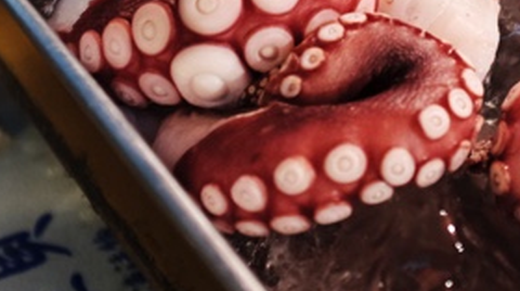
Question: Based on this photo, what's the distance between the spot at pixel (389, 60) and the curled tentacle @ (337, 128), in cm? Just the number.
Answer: 2.7

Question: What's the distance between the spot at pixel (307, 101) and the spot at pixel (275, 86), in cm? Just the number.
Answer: 1.0

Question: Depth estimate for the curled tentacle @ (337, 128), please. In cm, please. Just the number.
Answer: 44.2

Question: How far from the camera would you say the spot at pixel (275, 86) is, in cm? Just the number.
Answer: 45.5

